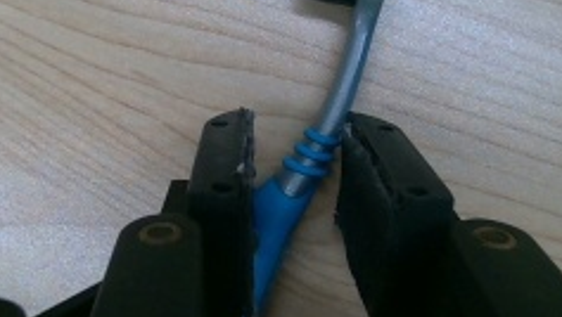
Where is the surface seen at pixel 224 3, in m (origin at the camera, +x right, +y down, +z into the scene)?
(-0.013, -0.034, 0.111)

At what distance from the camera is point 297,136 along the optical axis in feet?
0.365

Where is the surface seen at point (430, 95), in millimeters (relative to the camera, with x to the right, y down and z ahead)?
(33, -14, 115)

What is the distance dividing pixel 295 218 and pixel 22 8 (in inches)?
2.93

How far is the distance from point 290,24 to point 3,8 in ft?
0.207

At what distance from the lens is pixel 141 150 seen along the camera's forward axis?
0.112m

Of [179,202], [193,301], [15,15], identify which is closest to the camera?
[193,301]

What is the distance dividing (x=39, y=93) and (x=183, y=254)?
2.52 inches

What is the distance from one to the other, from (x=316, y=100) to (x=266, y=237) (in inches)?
1.34

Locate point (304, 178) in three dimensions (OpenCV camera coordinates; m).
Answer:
(0.004, 0.004, 0.094)

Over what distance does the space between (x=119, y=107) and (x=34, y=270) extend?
0.135 ft

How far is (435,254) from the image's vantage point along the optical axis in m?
0.077

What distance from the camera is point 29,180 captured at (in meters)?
0.111

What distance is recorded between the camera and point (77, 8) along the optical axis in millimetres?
109

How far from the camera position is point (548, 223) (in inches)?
4.66

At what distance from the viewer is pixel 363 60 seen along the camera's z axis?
11.1 cm

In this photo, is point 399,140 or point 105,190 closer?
point 399,140

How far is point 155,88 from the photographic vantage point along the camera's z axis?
0.364 feet

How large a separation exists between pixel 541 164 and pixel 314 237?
0.053m

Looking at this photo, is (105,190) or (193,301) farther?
(105,190)

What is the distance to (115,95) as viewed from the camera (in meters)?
0.111

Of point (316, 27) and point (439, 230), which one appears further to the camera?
point (316, 27)

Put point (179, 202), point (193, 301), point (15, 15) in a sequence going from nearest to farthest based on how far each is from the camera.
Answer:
1. point (193, 301)
2. point (179, 202)
3. point (15, 15)
